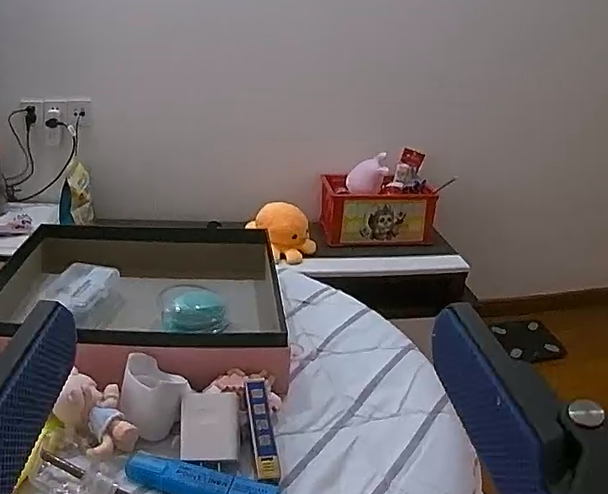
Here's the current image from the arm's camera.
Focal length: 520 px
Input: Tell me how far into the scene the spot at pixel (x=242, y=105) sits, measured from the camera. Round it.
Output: 1.5 meters
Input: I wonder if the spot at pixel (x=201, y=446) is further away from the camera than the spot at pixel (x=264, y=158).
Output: no
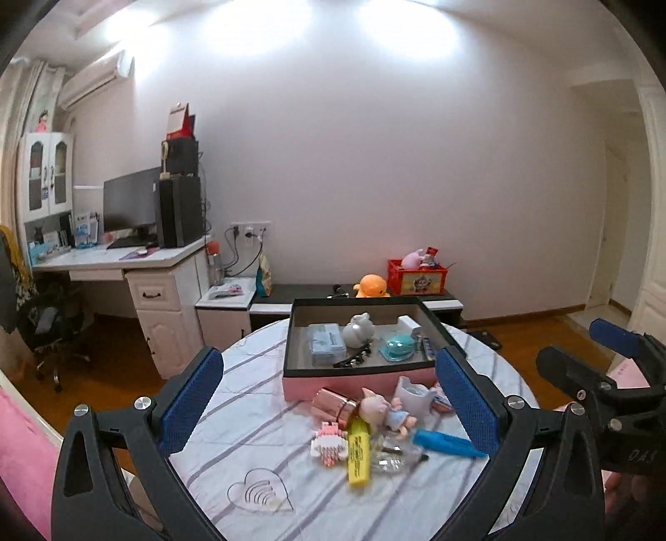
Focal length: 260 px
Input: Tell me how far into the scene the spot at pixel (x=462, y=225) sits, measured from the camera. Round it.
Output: 1.6 meters
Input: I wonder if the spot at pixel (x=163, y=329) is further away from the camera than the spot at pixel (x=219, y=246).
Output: no
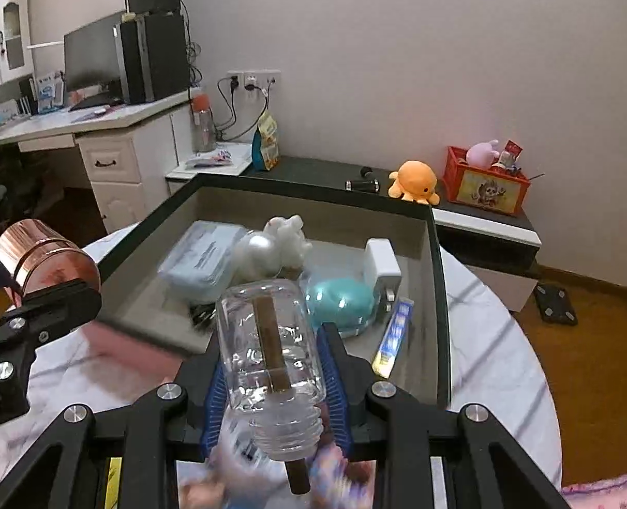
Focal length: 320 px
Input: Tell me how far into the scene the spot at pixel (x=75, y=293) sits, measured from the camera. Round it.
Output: 0.1 meters
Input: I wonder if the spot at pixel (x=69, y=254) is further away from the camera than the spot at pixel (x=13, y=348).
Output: yes
